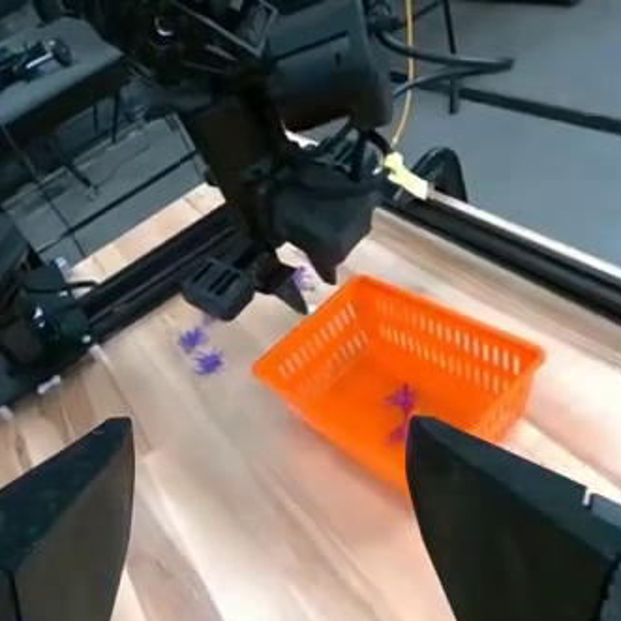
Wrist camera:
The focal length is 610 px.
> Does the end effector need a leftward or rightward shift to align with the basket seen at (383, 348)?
Should be right.
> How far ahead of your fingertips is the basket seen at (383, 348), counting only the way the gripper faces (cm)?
Around 33.2cm to go.
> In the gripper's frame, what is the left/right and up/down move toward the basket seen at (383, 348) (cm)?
Go 11.1cm right and 11.4cm down.
